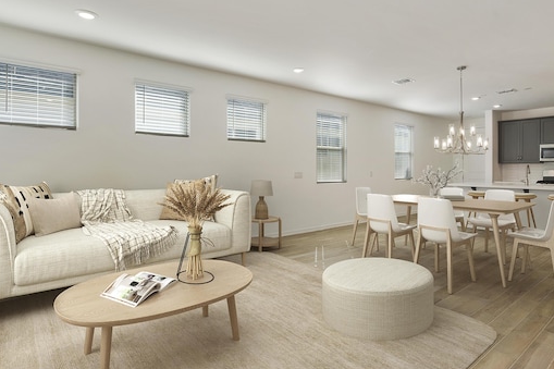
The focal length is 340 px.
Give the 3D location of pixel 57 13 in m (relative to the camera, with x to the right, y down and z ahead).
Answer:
(-2.02, -1.58, 3.15)

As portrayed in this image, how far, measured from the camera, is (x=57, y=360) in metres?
2.17

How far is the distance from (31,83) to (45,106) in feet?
0.84

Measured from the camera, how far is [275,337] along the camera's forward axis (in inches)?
93.9

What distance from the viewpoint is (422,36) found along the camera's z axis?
3421 millimetres

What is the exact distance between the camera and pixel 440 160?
8.98 m

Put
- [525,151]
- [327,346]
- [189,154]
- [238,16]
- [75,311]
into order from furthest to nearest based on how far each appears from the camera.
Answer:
[525,151]
[189,154]
[238,16]
[327,346]
[75,311]

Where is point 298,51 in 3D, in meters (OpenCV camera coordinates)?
(0.27, -1.60, 3.99)

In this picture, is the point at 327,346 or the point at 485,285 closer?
the point at 327,346

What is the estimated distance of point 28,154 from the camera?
364 cm

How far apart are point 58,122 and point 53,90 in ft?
1.14

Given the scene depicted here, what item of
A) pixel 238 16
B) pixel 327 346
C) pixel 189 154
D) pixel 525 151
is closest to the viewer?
pixel 327 346

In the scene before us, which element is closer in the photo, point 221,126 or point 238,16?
point 238,16

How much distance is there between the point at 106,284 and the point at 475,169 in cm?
930

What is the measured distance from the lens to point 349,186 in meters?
6.80

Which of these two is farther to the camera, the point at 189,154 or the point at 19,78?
the point at 189,154

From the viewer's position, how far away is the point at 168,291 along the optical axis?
2153 mm

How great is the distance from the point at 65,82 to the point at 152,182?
147 centimetres

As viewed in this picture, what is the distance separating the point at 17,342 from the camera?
2.42m

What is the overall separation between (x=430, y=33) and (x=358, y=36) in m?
0.73

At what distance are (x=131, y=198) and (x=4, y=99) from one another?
61.3 inches

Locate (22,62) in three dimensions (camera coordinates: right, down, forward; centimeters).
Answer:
(-260, -126, 356)

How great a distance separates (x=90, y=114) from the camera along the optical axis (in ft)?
13.0
